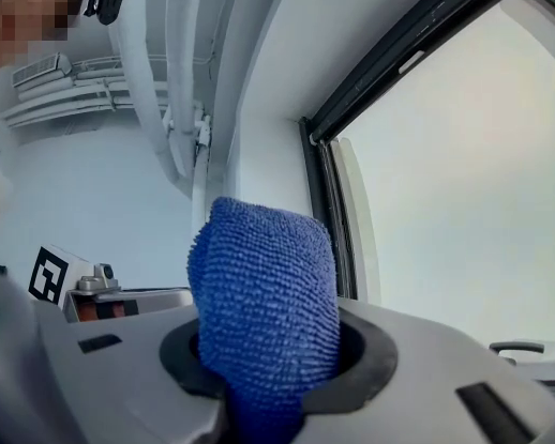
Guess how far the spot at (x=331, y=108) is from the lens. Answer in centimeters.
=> The camera is 49.2 cm from the spot at (x=331, y=108).
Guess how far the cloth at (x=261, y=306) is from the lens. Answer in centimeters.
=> The camera is 5.7 cm from the cloth at (x=261, y=306).
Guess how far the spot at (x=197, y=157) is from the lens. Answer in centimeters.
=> The camera is 103.2 cm from the spot at (x=197, y=157).
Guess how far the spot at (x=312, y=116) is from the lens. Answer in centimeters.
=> The camera is 59.4 cm from the spot at (x=312, y=116).
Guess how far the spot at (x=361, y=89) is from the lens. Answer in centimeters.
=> The camera is 32.7 cm from the spot at (x=361, y=89).
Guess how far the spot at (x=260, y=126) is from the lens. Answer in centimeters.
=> The camera is 55.0 cm from the spot at (x=260, y=126).
